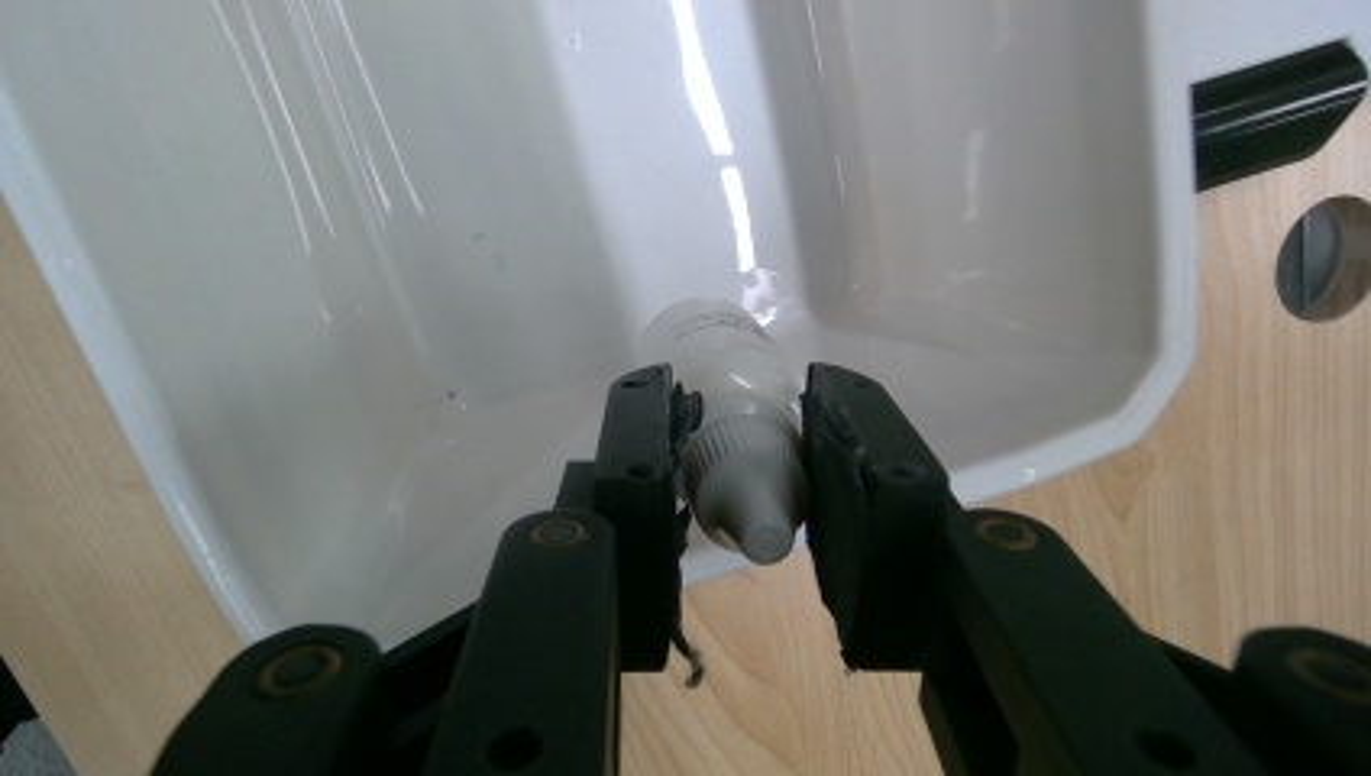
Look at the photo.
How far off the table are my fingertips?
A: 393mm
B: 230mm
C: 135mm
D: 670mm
C
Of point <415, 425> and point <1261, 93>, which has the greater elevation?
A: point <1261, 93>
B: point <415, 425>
A
